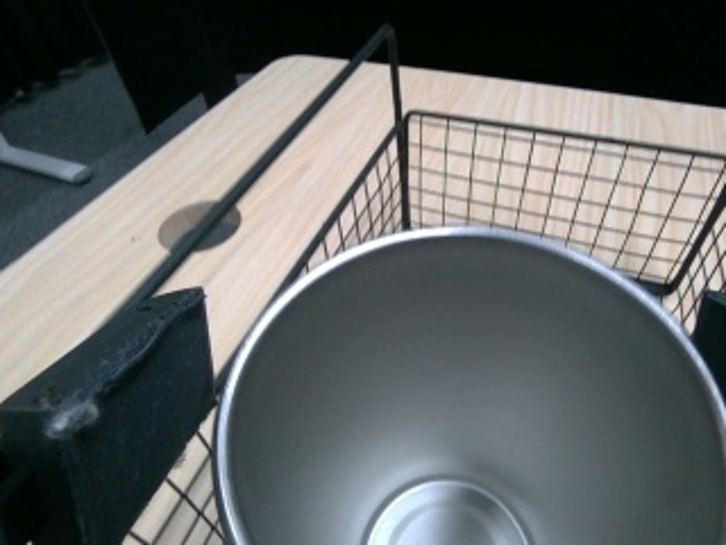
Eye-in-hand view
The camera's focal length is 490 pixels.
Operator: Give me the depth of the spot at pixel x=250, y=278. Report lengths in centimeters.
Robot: about 27.5 centimeters
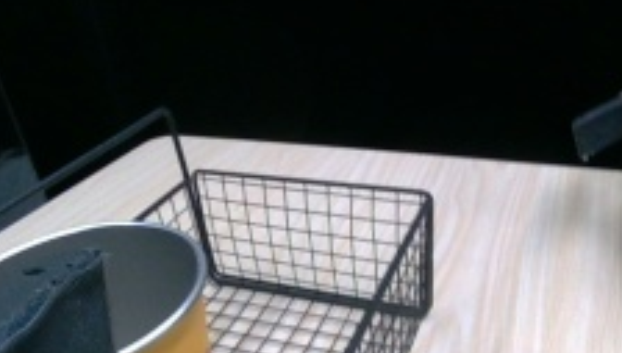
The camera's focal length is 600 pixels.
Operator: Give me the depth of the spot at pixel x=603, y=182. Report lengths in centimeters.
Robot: about 46.2 centimeters
